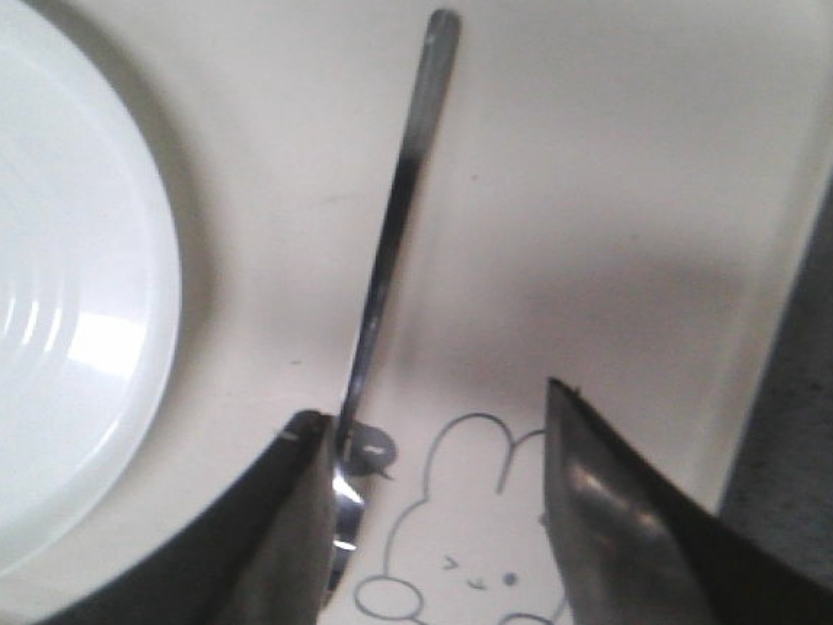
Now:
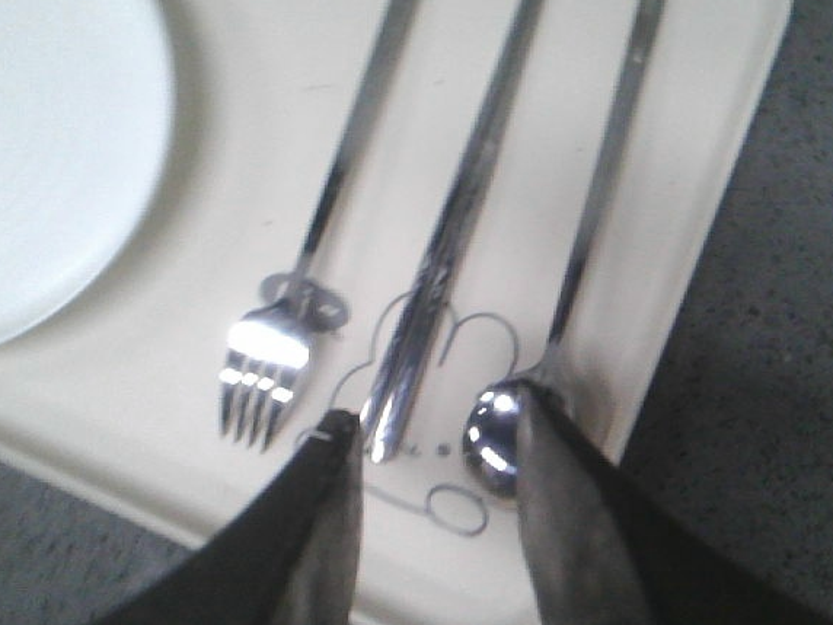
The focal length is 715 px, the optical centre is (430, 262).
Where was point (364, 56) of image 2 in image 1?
[381, 155]
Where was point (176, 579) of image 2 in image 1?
on the gripper
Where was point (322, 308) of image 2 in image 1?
[367, 447]
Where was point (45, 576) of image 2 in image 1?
out of view
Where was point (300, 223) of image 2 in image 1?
[331, 353]
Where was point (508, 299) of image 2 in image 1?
hidden
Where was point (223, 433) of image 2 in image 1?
hidden
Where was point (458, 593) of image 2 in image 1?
out of view
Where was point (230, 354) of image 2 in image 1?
hidden
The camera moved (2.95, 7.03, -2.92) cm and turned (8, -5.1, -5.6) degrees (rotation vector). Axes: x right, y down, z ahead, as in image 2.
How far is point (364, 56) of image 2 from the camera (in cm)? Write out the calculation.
Same point in image 1: (381, 155)
Lens distortion: small
With the camera's turn undone = (381, 155) rotated by (-8, 5.1, 5.6) degrees = (451, 255)
Disparity in y = 255 - 56 = 199 px
Pixels from centre = 255 - 262 = -7 px
Depth = (focal length * move down - pixels from centre * move ahead) / disparity = (715 * 7.03 - (-7) * (-2.92)) / 199 = (5026.45 - 20.44) / 199 = 5006.01 / 199 = 25.2 cm
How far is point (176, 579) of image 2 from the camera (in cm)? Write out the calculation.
Same point in image 1: it moves with the camera, so can't triangulate
Depth ~ 7.0 cm
